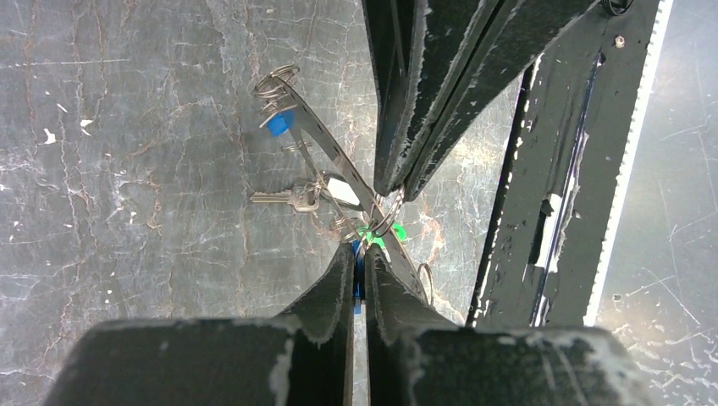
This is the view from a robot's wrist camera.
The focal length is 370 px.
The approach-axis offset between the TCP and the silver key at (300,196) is 112 mm.
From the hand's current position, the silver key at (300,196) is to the left.
